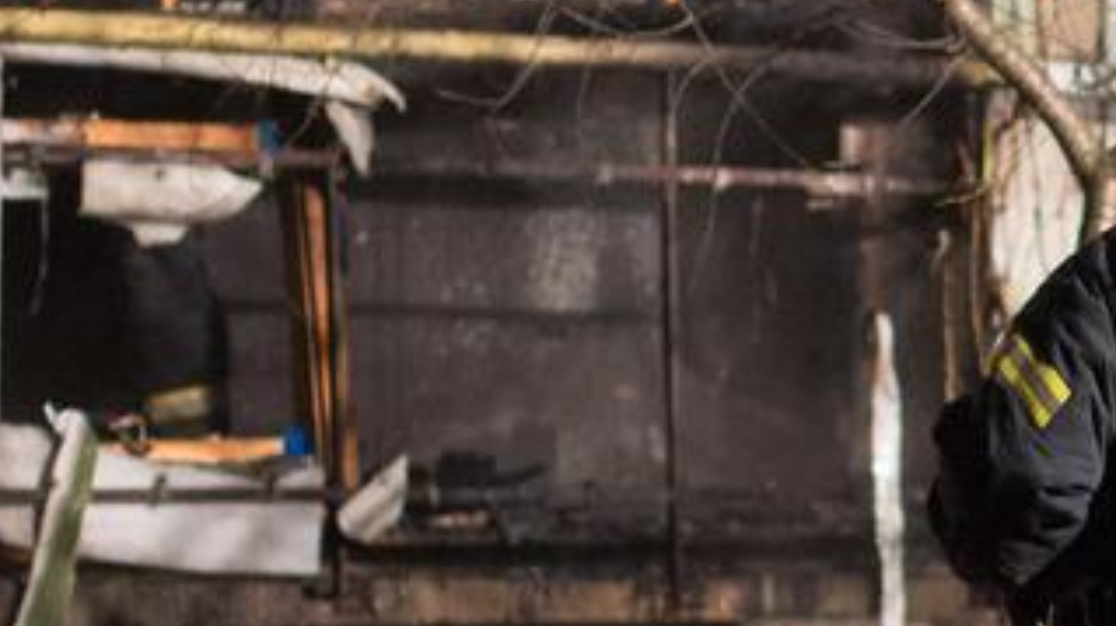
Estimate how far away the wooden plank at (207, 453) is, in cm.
1663.6
